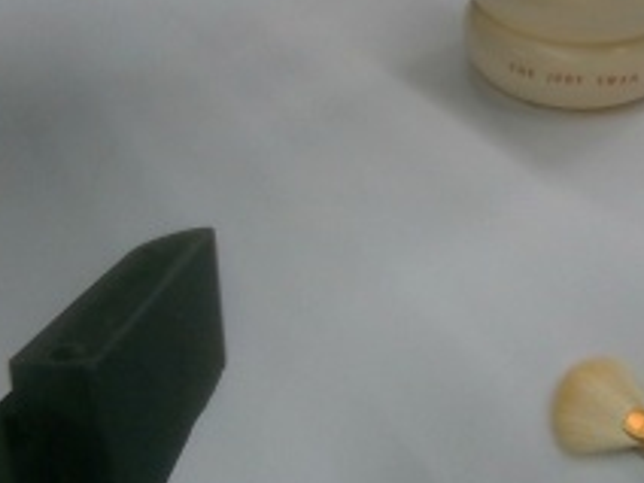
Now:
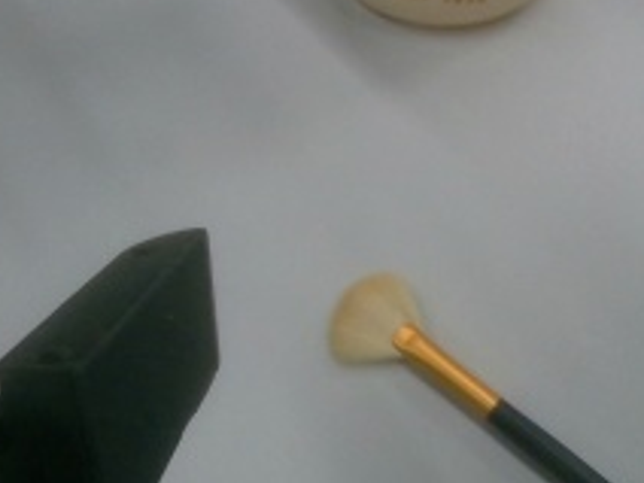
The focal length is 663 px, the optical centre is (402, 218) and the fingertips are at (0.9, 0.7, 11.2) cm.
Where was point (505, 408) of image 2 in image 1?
out of view
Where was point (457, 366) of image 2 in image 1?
out of view
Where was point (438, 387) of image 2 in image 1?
out of view
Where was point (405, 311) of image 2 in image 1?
[632, 396]
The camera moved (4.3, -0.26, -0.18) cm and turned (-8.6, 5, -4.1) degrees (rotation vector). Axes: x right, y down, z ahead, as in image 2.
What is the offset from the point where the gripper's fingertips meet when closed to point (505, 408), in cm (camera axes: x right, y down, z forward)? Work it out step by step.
Same point in image 1: out of view, so can't triangulate
Depth by eye ≈ 17.8 cm
Right of the camera = (x - centre x) · depth / focal length = (505 - 402) · 17.8 / 663 = 2.8 cm
Down from the camera = (y - centre y) · depth / focal length = (408 - 218) · 17.8 / 663 = 5.1 cm
Offset = (right, down, depth) - fingertips = (2.8, 5.1, 17.8) - (0.9, 0.7, 11.2) = (1.9, 4.4, 6.6) cm
Would closing now pinch that exact spot? no
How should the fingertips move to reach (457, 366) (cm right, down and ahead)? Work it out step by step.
Same point in image 1: out of view, so can't triangulate
Depth by eye ≈ 18.5 cm
Right of the camera = (x - centre x) · depth / focal length = (457 - 402) · 18.5 / 663 = 1.5 cm
Down from the camera = (y - centre y) · depth / focal length = (366 - 218) · 18.5 / 663 = 4.1 cm
Offset = (right, down, depth) - fingertips = (1.5, 4.1, 18.5) - (0.9, 0.7, 11.2) = (0.6, 3.4, 7.3) cm
Would closing now pinch that exact spot? no
